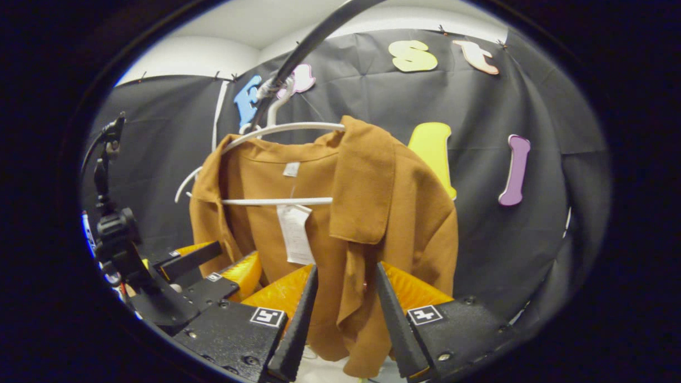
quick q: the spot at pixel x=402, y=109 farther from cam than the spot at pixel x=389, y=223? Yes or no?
Yes.
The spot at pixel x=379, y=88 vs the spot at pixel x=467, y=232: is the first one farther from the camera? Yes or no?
Yes.
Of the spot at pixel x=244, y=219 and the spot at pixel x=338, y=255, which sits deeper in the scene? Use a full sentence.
Of the spot at pixel x=244, y=219 and the spot at pixel x=338, y=255, the camera is farther from the spot at pixel x=244, y=219.
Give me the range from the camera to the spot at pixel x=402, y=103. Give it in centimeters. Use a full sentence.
In camera coordinates, the spot at pixel x=402, y=103 has a depth of 56.6cm.
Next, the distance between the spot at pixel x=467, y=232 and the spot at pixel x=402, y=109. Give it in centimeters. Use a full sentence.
The actual distance between the spot at pixel x=467, y=232 and the spot at pixel x=402, y=109 is close to 56.4cm.
